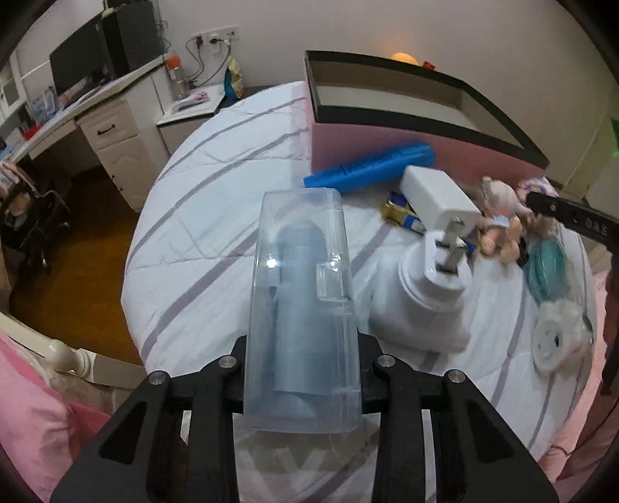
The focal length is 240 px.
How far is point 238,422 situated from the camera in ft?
0.30

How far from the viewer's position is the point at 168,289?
12.7 centimetres

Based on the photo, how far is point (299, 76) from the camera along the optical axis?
1.02 meters

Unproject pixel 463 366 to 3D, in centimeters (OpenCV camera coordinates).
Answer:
(9.3, 6.5, 10.4)

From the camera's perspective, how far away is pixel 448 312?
86mm

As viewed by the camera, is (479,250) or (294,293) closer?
(294,293)

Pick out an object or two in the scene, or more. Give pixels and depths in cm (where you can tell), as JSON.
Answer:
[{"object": "clear plastic case", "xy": [301, 310]}, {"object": "white charger", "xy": [437, 195], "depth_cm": 12.6}, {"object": "round white plug adapter", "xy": [425, 302], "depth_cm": 8.6}, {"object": "striped bed", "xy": [216, 217], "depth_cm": 15.6}]

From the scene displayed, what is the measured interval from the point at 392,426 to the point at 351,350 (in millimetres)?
29

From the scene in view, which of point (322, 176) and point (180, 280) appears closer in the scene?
point (180, 280)

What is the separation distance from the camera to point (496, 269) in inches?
5.44

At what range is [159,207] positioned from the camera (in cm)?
16.4

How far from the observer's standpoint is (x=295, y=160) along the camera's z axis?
190mm

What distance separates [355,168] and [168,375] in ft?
0.53

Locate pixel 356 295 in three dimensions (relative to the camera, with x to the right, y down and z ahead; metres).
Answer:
(0.029, 0.023, 0.128)

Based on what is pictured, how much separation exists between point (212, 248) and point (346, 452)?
14.0 cm

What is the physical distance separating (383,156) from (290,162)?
0.249 ft

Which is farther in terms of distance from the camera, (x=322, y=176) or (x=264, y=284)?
(x=322, y=176)

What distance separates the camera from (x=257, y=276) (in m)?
0.09
